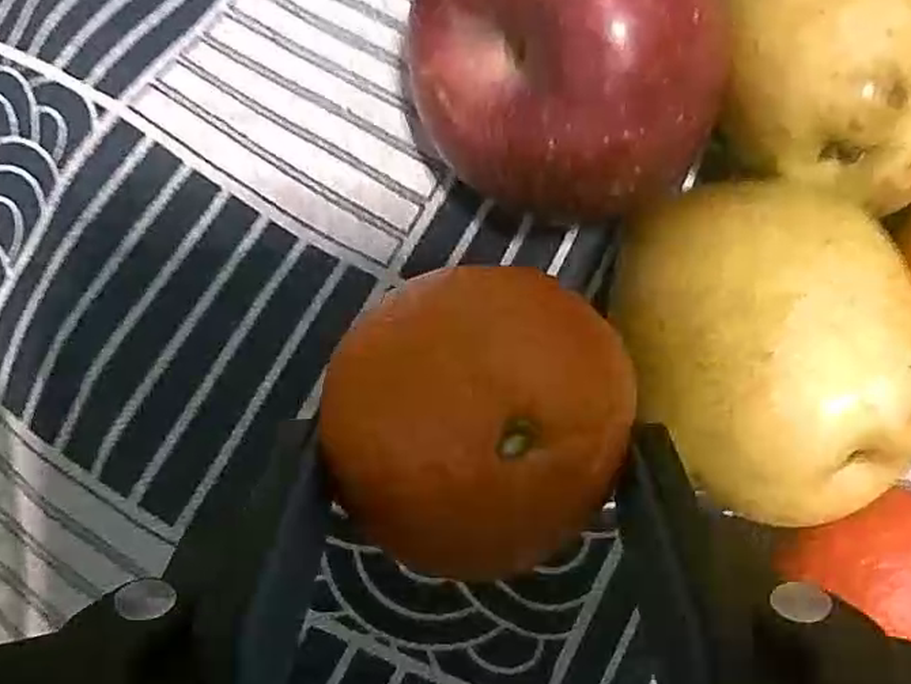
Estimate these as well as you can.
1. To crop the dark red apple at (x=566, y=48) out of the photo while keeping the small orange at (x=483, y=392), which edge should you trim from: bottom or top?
Top.
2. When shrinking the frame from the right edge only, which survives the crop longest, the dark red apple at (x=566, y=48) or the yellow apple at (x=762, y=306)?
The dark red apple.
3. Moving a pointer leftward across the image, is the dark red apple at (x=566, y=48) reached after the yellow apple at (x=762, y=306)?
Yes.
